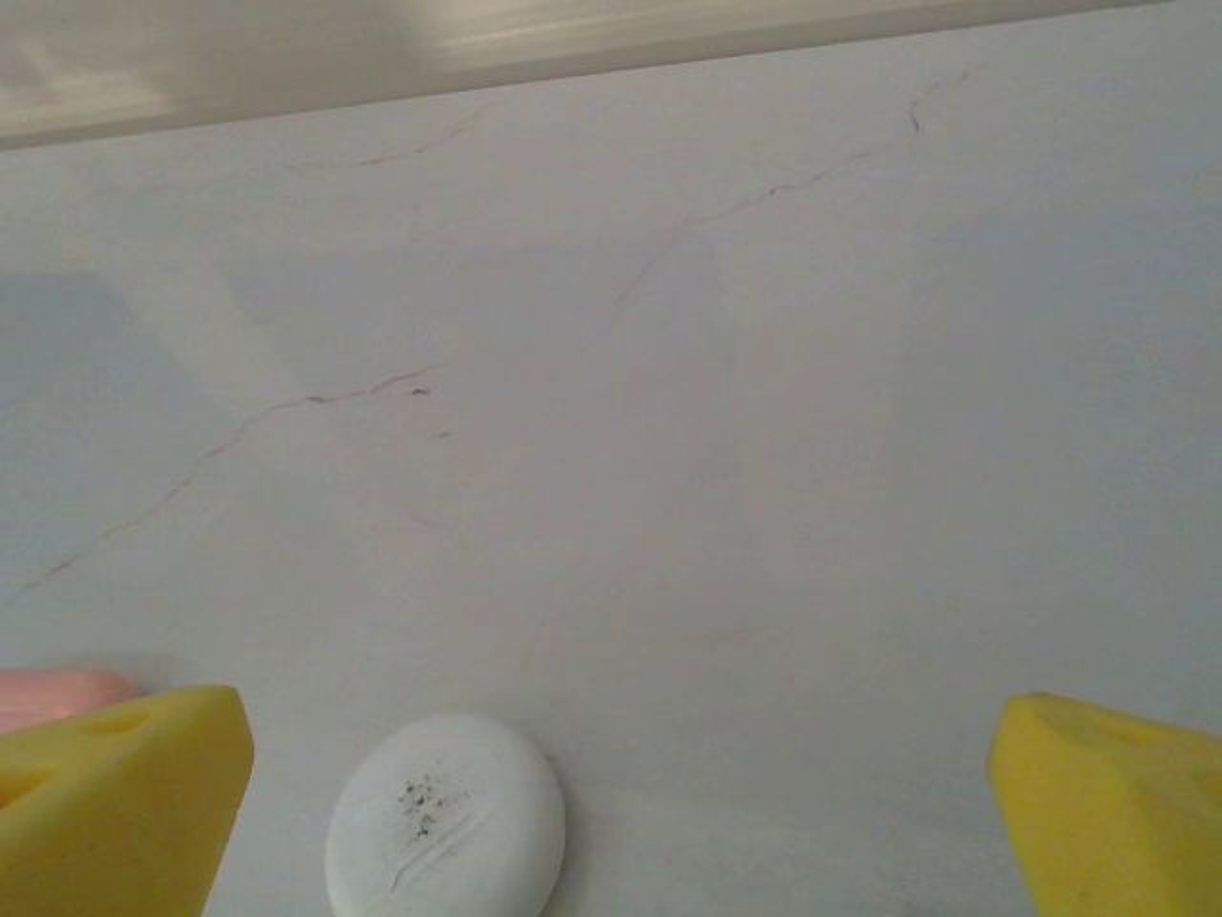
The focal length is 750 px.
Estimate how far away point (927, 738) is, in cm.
15.6
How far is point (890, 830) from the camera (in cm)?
14.7
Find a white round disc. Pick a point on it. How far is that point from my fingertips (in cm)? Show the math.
Where the fingertips would meet: pixel (618, 727), depth ≈ 9.4 cm
White round disc: pixel (443, 816), depth ≈ 14.8 cm
Forward = object depth - fingertip depth = 14.8 - 9.4 = 5.4 cm
Right of the fingertips ≈ -3.4 cm
Down from the fingertips ≈ 3.7 cm
Distance = sqrt(forward^2 + right^2 + down^2) = sqrt(5.4^2 + (-3.4)^2 + 3.7^2) = 7.4 cm
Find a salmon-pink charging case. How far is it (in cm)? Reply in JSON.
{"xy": [58, 694], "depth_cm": 19.6}
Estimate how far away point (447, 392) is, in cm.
25.7
